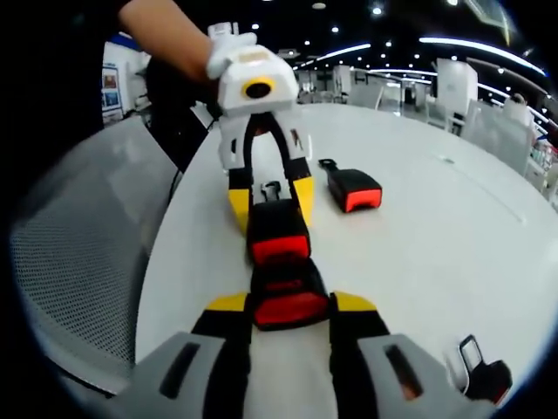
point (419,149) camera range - 37.0 cm
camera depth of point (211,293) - 13.6 cm
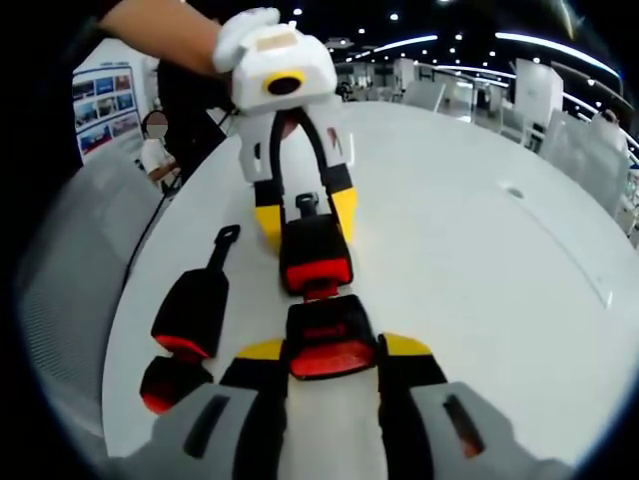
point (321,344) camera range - 10.1 cm
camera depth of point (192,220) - 26.3 cm
